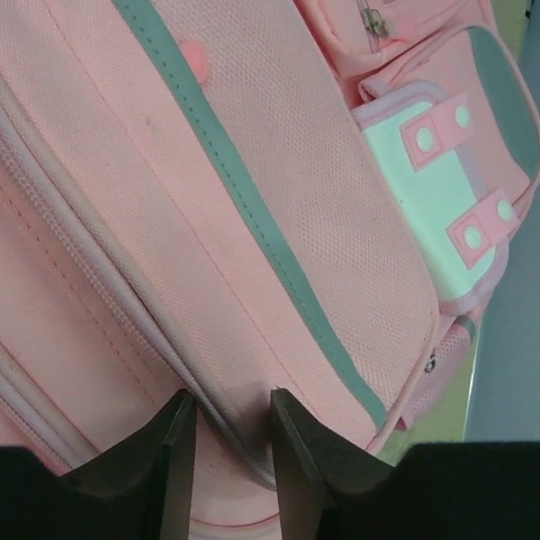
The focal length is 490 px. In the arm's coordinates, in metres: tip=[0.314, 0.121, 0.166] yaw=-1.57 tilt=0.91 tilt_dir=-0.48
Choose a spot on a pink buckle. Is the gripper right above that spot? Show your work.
Pink buckle: pixel (483, 227)
Spot straight below the gripper: (234, 396)
Offset right in the picture: about 0.171 m
Offset up in the picture: about 0.066 m
Picture right, in the arm's axes = (cos(yaw), sin(yaw)) = (cos(-1.57), sin(-1.57)) = (0.001, -1.000)
Picture up, in the arm's axes = (-sin(yaw), cos(yaw)) = (1.000, 0.001)
Move = offset right * picture right + offset up * picture up = 0.171 * (0.001, -1.000) + 0.066 * (1.000, 0.001) = (0.066, -0.171) m
Target = tip + move = (0.314, 0.121) + (0.066, -0.171) = (0.380, -0.050) m
Distance to move = sqrt(0.066^2 + (-0.171)^2) = 0.183 m
Lined up (within 0.02 m)? 0.183 >= 0.02, so no
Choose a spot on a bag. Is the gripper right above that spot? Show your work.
Bag: pixel (95, 214)
Spot straight below the gripper: (234, 396)
Offset right in the picture: about -0.044 m
Offset up in the picture: about 0.050 m
Picture right, in the arm's axes = (cos(yaw), sin(yaw)) = (cos(-1.57), sin(-1.57)) = (0.001, -1.000)
Picture up, in the arm's axes = (-sin(yaw), cos(yaw)) = (1.000, 0.001)
Move = offset right * picture right + offset up * picture up = -0.044 * (0.001, -1.000) + 0.050 * (1.000, 0.001) = (0.050, 0.044) m
Target = tip + move = (0.314, 0.121) + (0.050, 0.044) = (0.364, 0.165) m
Distance to move = sqrt(0.050^2 + 0.044^2) = 0.067 m
Lined up (within 0.02 m)? 0.067 >= 0.02, so no
